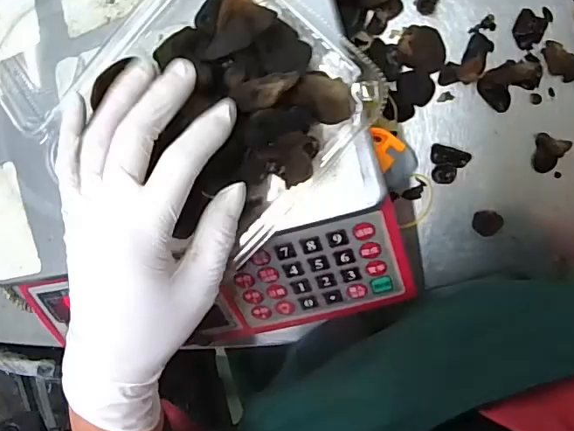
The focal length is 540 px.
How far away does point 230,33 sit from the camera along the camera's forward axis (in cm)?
27.2

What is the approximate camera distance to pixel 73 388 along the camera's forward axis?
276mm

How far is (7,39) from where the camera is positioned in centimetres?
33.6

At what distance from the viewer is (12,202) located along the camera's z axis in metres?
0.35
